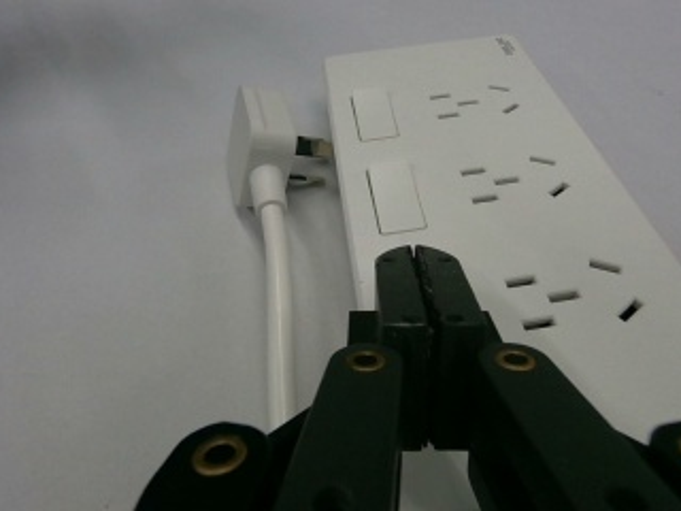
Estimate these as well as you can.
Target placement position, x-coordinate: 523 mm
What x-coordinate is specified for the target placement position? 523 mm
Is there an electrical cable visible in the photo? Yes, there is.
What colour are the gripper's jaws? The gripper's jaws are black.
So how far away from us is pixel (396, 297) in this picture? 8.4 centimeters
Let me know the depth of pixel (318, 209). 17.5 centimeters
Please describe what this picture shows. The picture shows a black gripper in front of a white power strip, with a white plug and its cord lying beside it on a pale surface.
